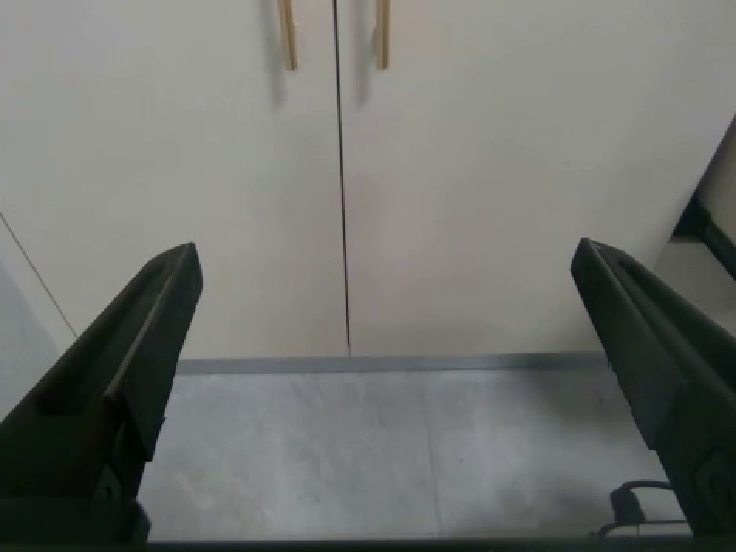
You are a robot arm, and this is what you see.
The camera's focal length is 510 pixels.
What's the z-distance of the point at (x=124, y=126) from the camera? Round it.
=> 50 cm
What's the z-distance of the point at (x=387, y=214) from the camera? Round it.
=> 59 cm
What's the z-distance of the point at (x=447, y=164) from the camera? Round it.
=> 54 cm
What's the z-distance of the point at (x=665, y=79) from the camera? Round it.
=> 49 cm
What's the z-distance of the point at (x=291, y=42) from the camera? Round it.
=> 43 cm
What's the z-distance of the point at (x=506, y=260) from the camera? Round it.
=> 64 cm
